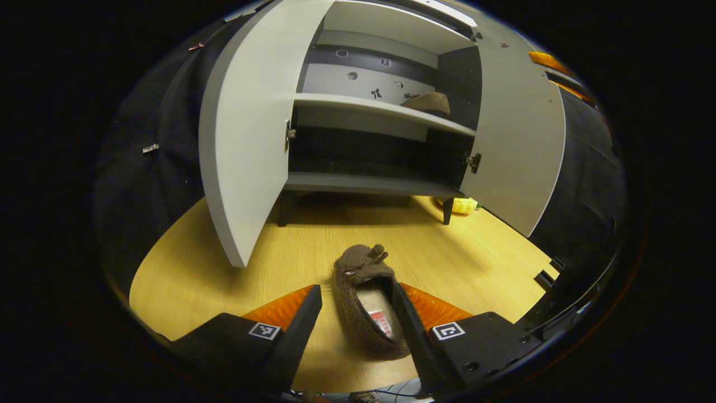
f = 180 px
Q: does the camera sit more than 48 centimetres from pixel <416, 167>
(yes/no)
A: Yes.
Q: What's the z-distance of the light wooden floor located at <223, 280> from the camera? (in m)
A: It's roughly 0.235 metres from the lens.
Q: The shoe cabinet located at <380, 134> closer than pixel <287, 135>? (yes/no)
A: No.
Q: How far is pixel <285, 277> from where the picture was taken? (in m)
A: Roughly 0.284 metres from the viewpoint.
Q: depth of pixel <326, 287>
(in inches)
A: 11.1 inches.
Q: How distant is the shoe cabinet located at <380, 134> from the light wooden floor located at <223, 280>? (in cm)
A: Around 69.5 centimetres.
